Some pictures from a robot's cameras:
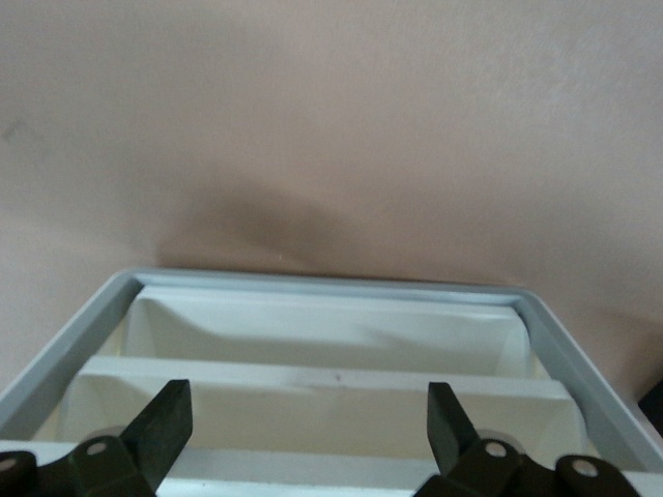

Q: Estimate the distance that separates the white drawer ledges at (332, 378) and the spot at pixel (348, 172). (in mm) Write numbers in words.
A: One hundred twenty-one millimetres
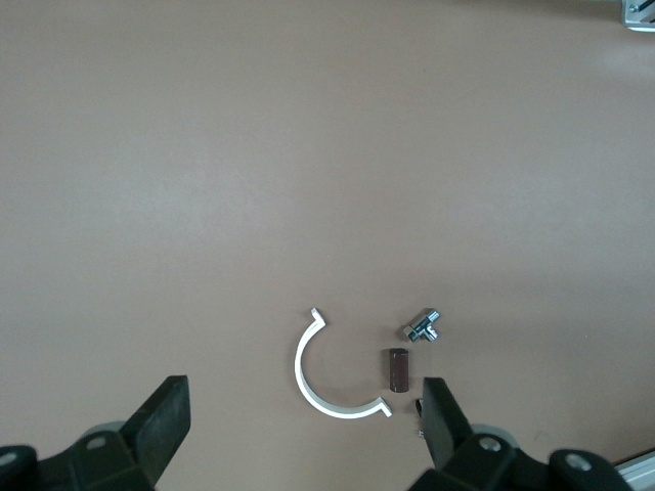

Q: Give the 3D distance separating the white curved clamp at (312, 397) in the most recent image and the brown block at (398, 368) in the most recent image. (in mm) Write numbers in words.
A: One hundred thirty-seven millimetres
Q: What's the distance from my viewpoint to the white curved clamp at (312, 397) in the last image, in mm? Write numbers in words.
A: Six hundred one millimetres
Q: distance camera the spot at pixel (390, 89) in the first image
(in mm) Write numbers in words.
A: Two hundred twenty-one millimetres
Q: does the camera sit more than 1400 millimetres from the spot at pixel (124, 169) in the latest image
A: Nope
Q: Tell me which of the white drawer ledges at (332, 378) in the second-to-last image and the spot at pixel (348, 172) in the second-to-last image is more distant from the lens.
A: The spot at pixel (348, 172) in the second-to-last image
